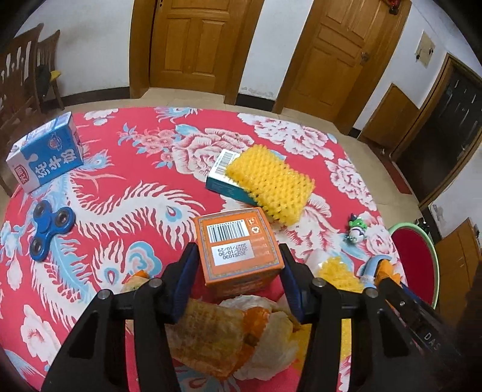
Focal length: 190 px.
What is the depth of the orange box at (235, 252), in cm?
10.7
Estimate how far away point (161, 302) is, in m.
0.067
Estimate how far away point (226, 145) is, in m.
0.245
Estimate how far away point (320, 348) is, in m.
0.041
